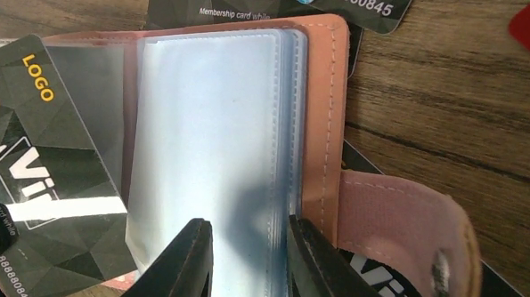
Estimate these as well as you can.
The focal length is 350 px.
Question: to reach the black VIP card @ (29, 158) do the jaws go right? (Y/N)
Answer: N

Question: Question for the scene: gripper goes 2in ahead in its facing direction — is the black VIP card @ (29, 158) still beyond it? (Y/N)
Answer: N

